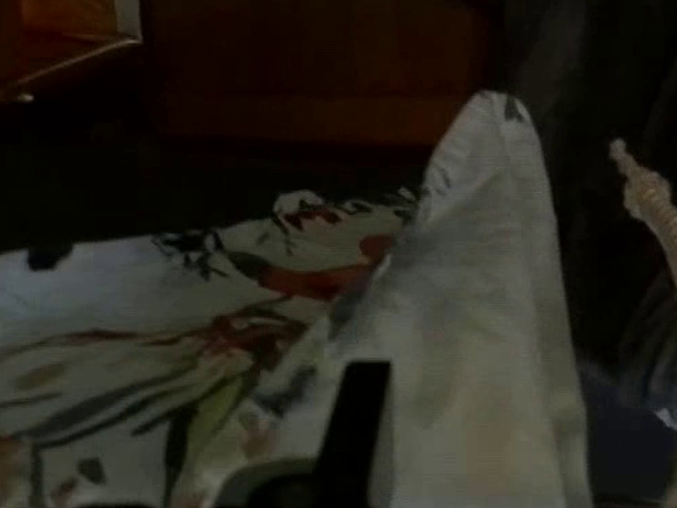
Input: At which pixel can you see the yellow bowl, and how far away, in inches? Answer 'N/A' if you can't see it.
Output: N/A
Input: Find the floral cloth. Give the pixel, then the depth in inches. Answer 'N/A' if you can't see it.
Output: [138, 370], 13 in
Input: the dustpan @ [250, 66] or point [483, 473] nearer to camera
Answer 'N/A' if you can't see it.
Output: N/A
